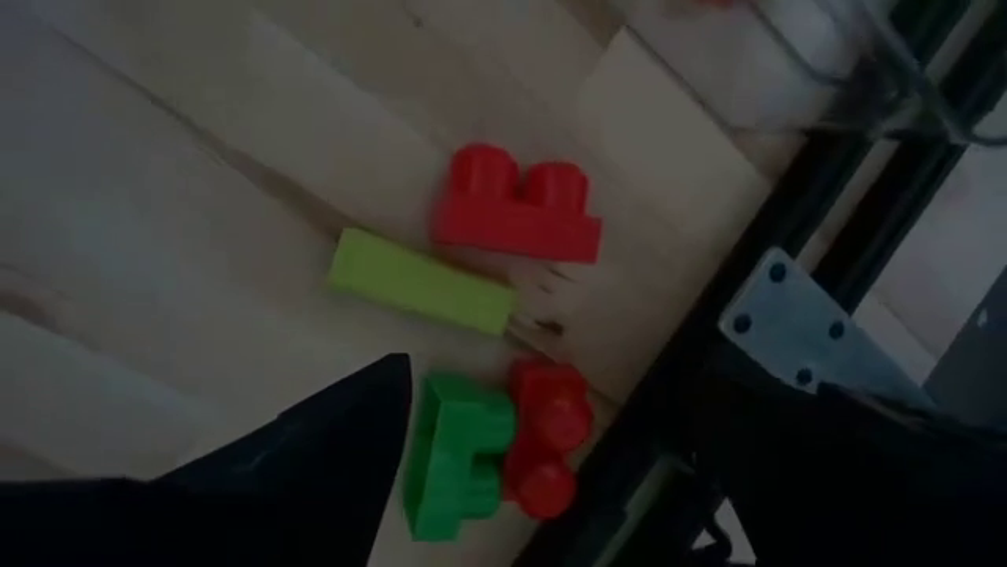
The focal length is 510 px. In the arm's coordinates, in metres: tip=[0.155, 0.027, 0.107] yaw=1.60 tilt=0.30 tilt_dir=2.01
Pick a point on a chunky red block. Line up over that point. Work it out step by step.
Chunky red block: at (497, 214)
Spot straight below the gripper: (463, 270)
Gap right in the picture ≈ 0.011 m
Gap up in the picture ≈ 0.024 m
Picture right, in the arm's axes = (cos(yaw), sin(yaw)) = (cos(1.60), sin(1.60)) = (-0.029, 1.000)
Picture up, in the arm's axes = (-sin(yaw), cos(yaw)) = (-1.000, -0.029)
Move = gap right · picture right + gap up · picture up = 0.011 · (-0.029, 1.000) + 0.024 · (-1.000, -0.029) = (-0.024, 0.010) m
Goal = tip + move = (0.155, 0.027) + (-0.024, 0.010) = (0.131, 0.037) m
Length of the move = √((-0.024)² + 0.010²) = 0.026 m
Lined up before the move (within 0.02 m)? 0.026 ≥ 0.02, so no
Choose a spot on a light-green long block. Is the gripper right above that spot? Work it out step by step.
Light-green long block: at (379, 270)
Spot straight below the gripper: (463, 270)
Gap right in the picture ≈ -0.033 m
Gap up in the picture ≈ 0.003 m
Picture right, in the arm's axes = (cos(yaw), sin(yaw)) = (cos(1.60), sin(1.60)) = (-0.029, 1.000)
Picture up, in the arm's axes = (-sin(yaw), cos(yaw)) = (-1.000, -0.029)
Move = gap right · picture right + gap up · picture up = -0.033 · (-0.029, 1.000) + 0.003 · (-1.000, -0.029) = (-0.002, -0.033) m
Goal = tip + move = (0.155, 0.027) + (-0.002, -0.033) = (0.153, -0.006) m
Length of the move = √((-0.002)² + (-0.033)²) = 0.033 m
Lined up (within 0.02 m)? 0.033 ≥ 0.02, so no
